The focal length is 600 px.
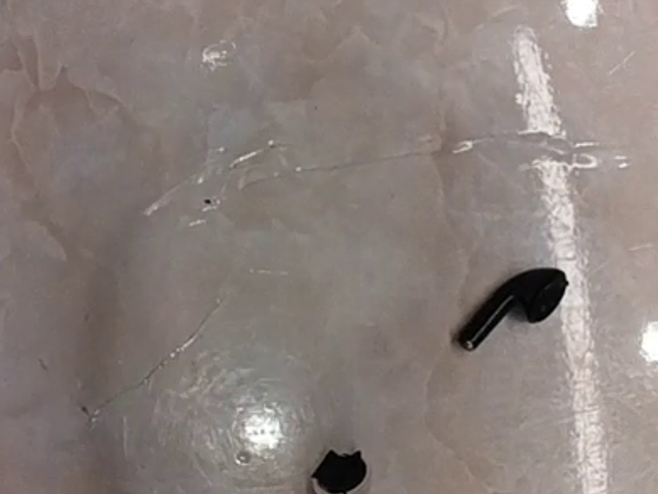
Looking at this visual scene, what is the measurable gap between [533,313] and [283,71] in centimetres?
9.7

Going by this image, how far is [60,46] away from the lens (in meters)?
0.17

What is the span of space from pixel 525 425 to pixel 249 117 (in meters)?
0.11

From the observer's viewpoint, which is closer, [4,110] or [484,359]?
[484,359]

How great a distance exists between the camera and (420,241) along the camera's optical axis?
6.23 inches

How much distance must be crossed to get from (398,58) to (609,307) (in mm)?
92

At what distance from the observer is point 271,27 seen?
6.66 inches

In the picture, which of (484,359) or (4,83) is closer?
(484,359)

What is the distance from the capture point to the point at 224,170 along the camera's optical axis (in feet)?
0.54

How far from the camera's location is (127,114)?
0.17 metres

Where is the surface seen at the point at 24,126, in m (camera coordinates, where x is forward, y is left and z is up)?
(0.173, 0.098, 0.039)

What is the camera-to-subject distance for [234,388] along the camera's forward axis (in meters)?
0.16

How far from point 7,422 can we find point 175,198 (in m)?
0.09

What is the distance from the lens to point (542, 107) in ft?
0.52

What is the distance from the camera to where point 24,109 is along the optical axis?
17.4cm

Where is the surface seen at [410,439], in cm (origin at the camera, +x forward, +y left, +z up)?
(15.2, -2.1, -5.1)

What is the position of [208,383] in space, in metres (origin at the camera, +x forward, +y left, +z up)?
(0.159, 0.033, -0.037)

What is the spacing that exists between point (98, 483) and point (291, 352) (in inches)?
2.80

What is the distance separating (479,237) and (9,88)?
0.513 feet

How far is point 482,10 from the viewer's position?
16.4 cm
